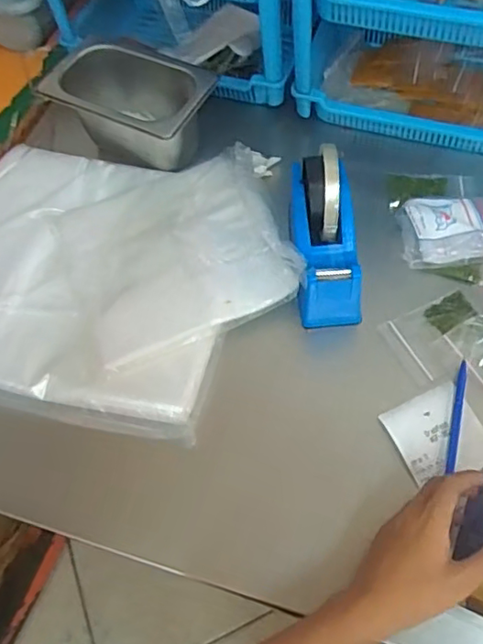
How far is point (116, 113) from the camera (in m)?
0.609
